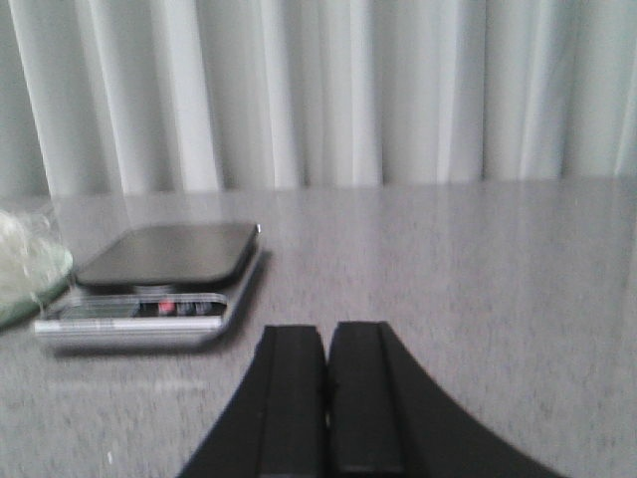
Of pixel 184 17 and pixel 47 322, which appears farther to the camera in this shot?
pixel 184 17

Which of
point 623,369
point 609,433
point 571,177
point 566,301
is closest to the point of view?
point 609,433

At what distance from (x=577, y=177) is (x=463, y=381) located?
58.7cm

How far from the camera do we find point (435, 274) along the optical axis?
462mm

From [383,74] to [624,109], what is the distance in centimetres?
36.3

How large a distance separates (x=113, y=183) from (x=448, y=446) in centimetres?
89.5

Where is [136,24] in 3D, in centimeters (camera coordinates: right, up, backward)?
(-28.0, 31.8, -77.4)

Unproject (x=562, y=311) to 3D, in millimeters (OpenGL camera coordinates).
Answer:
(194, -66, -387)

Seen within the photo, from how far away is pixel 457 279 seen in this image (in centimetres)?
45.0

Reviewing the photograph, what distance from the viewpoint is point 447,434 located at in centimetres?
7.2

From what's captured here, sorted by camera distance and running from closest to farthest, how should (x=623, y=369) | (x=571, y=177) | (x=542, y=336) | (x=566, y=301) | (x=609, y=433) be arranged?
(x=609, y=433) < (x=623, y=369) < (x=542, y=336) < (x=566, y=301) < (x=571, y=177)

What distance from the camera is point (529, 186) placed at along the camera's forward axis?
2.428 ft

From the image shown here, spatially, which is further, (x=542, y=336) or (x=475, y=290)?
(x=475, y=290)

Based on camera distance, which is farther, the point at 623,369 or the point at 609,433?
the point at 623,369

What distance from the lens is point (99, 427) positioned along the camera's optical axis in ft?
0.95

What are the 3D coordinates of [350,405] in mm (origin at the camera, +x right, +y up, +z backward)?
(6, -30, -83)

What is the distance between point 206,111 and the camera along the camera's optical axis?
78.3cm

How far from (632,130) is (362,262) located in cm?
52.7

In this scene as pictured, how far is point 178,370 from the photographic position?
1.108 feet

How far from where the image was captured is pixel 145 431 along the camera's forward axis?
284 mm

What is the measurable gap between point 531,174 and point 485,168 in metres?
0.07

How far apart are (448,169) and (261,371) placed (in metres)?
0.75

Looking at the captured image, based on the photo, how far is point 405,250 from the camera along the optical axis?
20.57 inches
